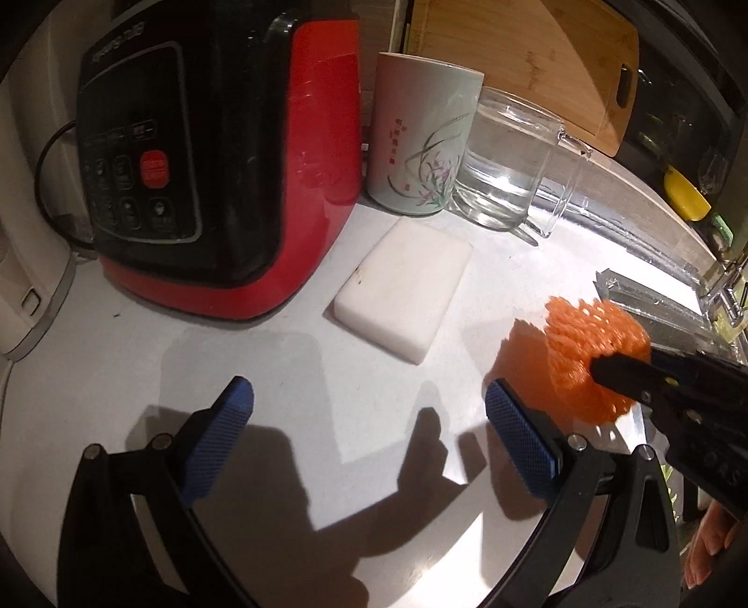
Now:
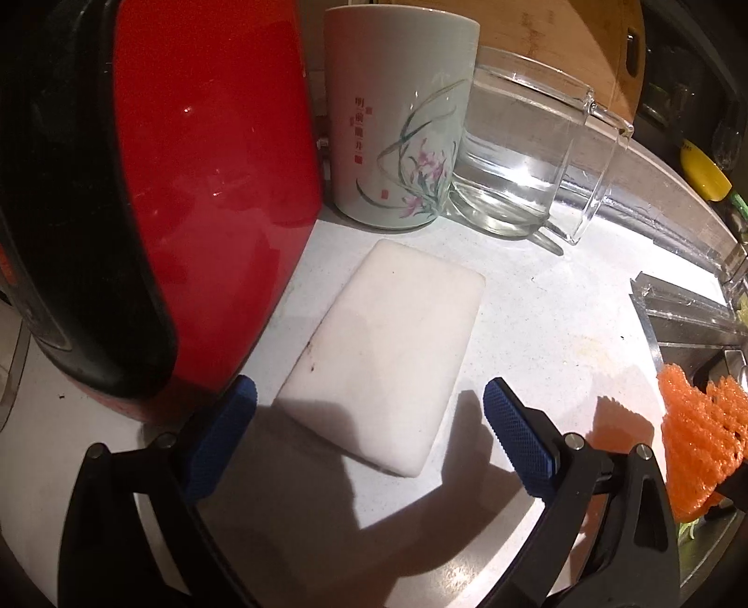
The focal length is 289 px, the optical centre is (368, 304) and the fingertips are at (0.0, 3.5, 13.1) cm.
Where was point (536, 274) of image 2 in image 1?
[514, 255]
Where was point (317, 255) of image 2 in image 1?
[355, 225]
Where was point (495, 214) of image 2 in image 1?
[485, 211]
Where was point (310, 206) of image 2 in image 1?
[352, 191]
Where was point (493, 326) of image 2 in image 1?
[477, 279]
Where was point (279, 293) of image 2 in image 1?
[328, 247]
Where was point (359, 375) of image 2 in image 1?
[388, 289]
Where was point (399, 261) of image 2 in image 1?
[415, 230]
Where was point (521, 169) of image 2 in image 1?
[505, 178]
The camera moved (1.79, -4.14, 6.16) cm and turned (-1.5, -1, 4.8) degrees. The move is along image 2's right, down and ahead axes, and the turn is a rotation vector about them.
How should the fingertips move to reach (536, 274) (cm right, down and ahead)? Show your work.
Match in image 1: (514, 255)
Lens distortion: too large to triangulate
Depth by eye ~ 17.0 cm
Right of the camera ~ 11.4 cm
Down from the camera ~ -2.0 cm
From the fingertips = (right, down, depth) - fingertips = (11.4, -2.0, 17.0) - (0.0, 3.5, 13.1) = (11.4, -5.5, 3.9) cm
Between the fingers? no
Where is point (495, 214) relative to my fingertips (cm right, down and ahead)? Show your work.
Match in image 1: (485, 211)
Lens distortion: too large to triangulate
Depth by eye ~ 18.8 cm
Right of the camera ~ 9.2 cm
Down from the camera ~ -6.5 cm
From the fingertips = (right, down, depth) - fingertips = (9.2, -6.5, 18.8) - (0.0, 3.5, 13.1) = (9.2, -10.0, 5.7) cm
Between the fingers? no
